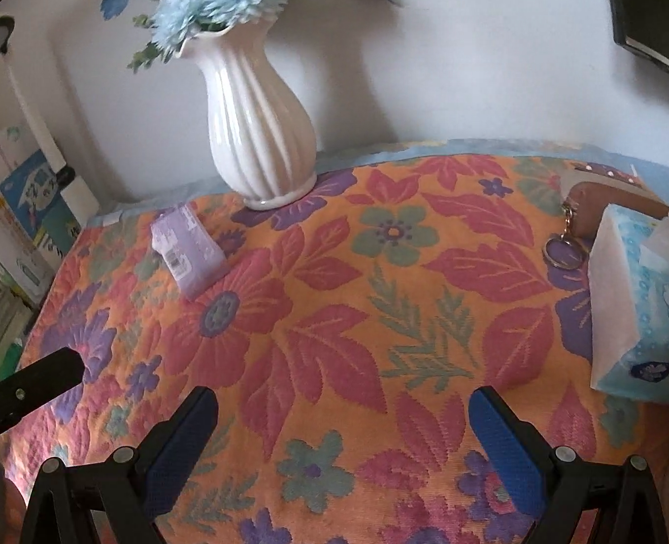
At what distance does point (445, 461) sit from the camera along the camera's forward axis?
3.85 inches

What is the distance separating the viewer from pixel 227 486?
4.19 inches

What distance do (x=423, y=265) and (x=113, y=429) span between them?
0.226 metres

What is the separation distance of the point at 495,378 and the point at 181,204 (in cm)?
35.6

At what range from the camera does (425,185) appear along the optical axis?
237 mm

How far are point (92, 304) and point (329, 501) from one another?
0.300 meters

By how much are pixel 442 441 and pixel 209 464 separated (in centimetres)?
10.9

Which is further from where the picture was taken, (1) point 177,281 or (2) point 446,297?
(1) point 177,281

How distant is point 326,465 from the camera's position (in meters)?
0.108

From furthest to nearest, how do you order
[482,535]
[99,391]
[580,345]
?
[99,391] > [580,345] > [482,535]

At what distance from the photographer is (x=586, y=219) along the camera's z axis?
5.63 inches

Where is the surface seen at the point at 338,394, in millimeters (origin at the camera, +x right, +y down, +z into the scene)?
(2, 56, 131)

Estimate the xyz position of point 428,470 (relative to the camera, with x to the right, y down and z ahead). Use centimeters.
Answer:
(3.8, 7.8, 9.7)

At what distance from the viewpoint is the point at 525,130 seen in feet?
0.938

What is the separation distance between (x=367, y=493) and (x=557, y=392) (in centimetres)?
9.5

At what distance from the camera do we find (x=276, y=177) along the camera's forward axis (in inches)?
9.39

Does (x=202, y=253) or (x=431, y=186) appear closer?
(x=202, y=253)

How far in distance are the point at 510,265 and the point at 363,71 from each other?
10.05 inches

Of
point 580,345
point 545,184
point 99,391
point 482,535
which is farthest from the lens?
point 545,184

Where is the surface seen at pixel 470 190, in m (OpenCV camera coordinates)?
(0.108, -0.067, 0.219)

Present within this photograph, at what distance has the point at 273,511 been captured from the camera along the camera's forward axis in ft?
0.314

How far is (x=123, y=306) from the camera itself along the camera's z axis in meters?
0.223
